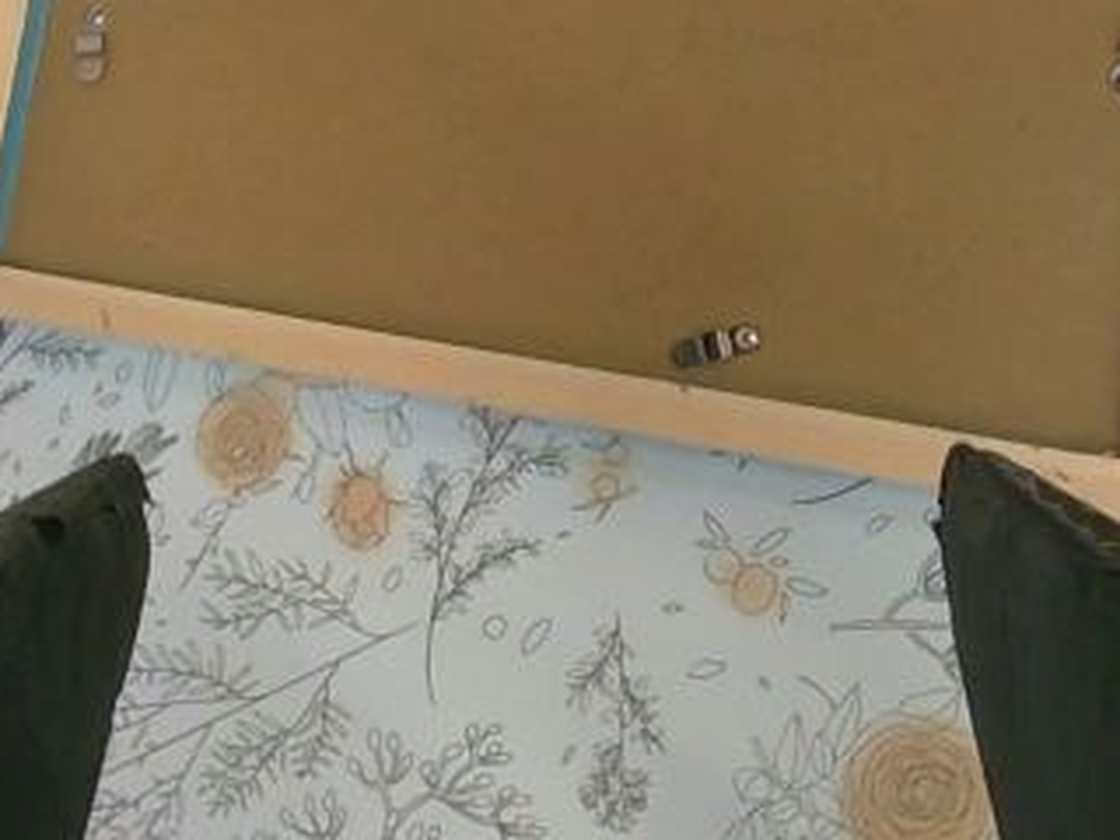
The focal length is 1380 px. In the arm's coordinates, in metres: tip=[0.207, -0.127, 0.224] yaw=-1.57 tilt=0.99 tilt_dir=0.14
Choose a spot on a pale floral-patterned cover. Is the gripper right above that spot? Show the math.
Pale floral-patterned cover: pixel (547, 799)
Spot straight below the gripper: (706, 474)
Gap right in the picture ≈ -0.042 m
Gap up in the picture ≈ -0.085 m
Picture right, in the arm's axes = (cos(yaw), sin(yaw)) = (cos(-1.57), sin(-1.57)) = (0.001, -1.000)
Picture up, in the arm's axes = (-sin(yaw), cos(yaw)) = (1.000, 0.001)
Move = gap right × picture right + gap up × picture up = -0.042 × (0.001, -1.000) + (-0.085) × (1.000, 0.001) = (-0.085, 0.042) m
Goal = tip + move = (0.207, -0.127) + (-0.085, 0.042) = (0.122, -0.085) m
Length of the move = √((-0.085)² + 0.042²) = 0.095 m
Lined up (within 0.02 m)? 0.095 ≥ 0.02, so no
